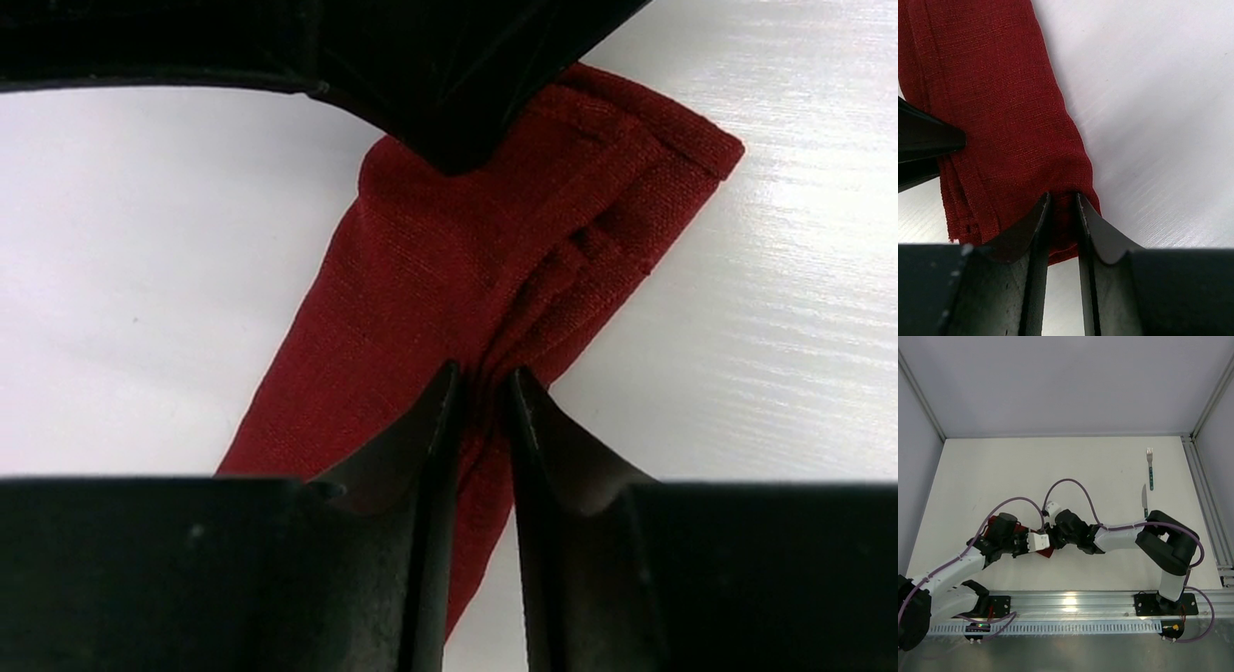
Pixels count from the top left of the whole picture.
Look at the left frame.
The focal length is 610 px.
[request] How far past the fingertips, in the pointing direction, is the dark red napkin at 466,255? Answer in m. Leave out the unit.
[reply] 0.028
